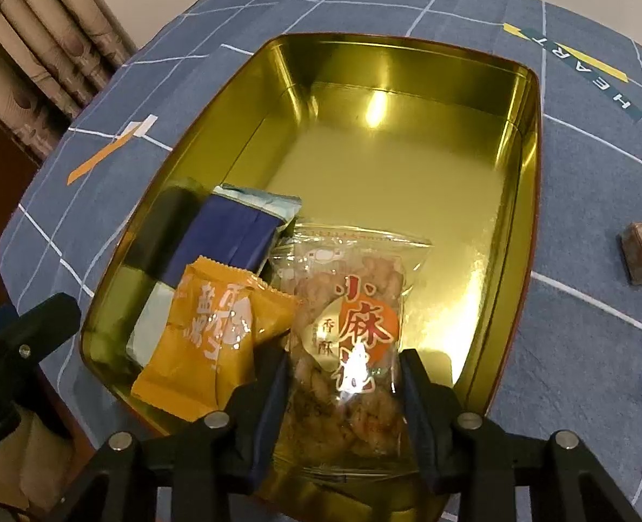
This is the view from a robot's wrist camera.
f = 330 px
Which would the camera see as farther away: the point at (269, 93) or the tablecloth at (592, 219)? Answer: the point at (269, 93)
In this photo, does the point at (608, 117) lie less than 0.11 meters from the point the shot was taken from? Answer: no
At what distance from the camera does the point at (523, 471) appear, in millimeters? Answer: ~57 millimeters
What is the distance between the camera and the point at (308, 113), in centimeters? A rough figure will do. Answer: ~22 centimeters
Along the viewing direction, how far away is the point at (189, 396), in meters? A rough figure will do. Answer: ~0.13 meters
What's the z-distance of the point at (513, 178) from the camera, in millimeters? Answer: ~166 millimeters
